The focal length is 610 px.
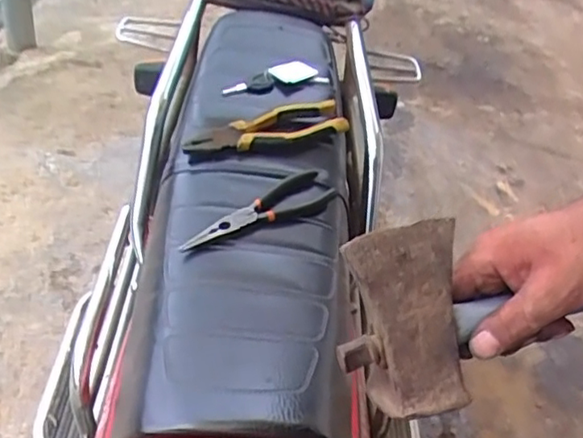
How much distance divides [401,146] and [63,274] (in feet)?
4.57

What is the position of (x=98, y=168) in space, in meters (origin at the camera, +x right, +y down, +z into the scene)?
(-0.656, -0.171, 2.084)

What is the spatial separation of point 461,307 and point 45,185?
1.75 meters

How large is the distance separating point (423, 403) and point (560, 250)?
0.13 meters

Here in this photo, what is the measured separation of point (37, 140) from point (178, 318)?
1.75 meters

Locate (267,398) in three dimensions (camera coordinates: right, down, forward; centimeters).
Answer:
(-1.9, 14.5, 49.5)

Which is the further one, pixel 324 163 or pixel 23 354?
pixel 23 354

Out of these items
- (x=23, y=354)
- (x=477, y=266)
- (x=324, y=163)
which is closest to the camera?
(x=477, y=266)

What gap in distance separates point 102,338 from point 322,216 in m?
0.33

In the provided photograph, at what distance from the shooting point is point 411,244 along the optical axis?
1.274ft

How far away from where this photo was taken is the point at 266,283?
0.61 meters

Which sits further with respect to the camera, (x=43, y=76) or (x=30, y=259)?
(x=43, y=76)

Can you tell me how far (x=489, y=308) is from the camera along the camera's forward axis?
41.2cm

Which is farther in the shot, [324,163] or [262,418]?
[324,163]

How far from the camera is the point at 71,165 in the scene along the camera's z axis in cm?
204.6

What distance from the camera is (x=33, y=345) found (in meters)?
1.47

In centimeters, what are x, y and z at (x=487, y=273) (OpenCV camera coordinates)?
(13.0, 3.6, 40.6)

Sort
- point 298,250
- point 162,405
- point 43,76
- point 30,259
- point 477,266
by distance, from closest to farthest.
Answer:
point 477,266, point 162,405, point 298,250, point 30,259, point 43,76

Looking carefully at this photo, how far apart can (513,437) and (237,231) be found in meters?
1.09

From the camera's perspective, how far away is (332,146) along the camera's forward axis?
765 mm

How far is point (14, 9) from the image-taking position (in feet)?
8.40

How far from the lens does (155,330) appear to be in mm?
565

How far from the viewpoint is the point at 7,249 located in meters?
1.68
